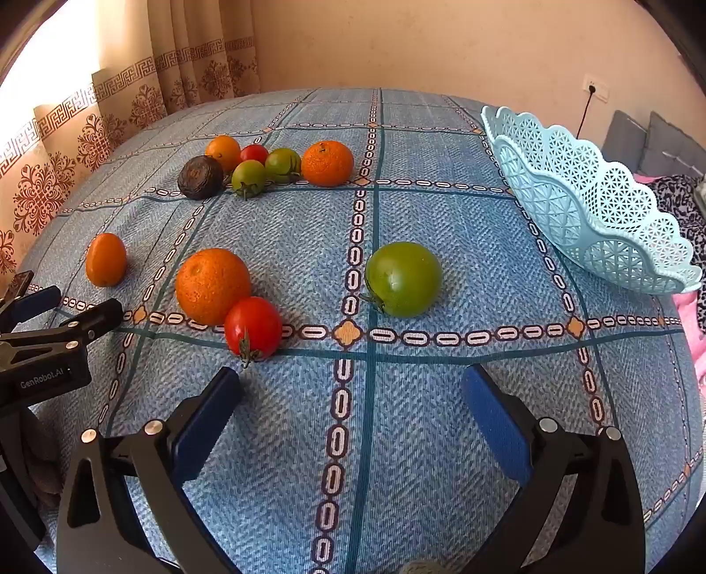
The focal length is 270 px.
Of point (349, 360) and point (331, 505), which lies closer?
point (331, 505)

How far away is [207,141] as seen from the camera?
0.875ft

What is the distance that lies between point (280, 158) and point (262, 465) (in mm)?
196

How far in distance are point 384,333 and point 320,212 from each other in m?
0.096

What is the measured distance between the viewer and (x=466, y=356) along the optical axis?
115 millimetres

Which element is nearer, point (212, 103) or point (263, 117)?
point (263, 117)

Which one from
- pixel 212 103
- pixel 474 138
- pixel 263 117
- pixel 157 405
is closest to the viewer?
pixel 157 405

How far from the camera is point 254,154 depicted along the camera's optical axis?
0.195 meters

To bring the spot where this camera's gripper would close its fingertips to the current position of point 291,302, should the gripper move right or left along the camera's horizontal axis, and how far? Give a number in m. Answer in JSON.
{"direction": "left", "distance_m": 0.031}

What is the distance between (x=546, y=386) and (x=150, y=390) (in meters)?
0.194

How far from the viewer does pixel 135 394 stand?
10.0 cm

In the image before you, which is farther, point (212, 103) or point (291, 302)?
point (212, 103)

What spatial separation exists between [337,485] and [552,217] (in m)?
0.160

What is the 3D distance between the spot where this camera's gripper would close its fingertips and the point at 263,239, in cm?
9.5

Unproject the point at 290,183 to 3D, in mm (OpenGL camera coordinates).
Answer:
(-48, 87, -201)

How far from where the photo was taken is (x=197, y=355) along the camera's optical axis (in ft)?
0.380

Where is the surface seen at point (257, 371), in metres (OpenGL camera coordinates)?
(-0.041, -0.036, -0.112)

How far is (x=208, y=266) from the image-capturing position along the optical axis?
4.37 inches

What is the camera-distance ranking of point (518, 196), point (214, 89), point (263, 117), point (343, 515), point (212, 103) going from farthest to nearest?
1. point (214, 89)
2. point (212, 103)
3. point (263, 117)
4. point (518, 196)
5. point (343, 515)

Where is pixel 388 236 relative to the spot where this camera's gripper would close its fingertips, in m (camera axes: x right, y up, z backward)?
(0.022, 0.070, -0.032)

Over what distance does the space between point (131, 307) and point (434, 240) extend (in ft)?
0.647

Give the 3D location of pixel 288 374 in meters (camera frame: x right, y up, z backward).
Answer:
(-0.027, -0.036, -0.112)

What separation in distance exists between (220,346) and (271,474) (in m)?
0.065

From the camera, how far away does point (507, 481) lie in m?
0.078

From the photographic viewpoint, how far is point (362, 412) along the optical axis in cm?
10.3

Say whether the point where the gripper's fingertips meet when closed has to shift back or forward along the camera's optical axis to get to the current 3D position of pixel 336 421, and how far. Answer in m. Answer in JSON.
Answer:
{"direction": "back", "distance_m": 0.029}

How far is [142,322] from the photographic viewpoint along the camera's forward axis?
12.5 cm
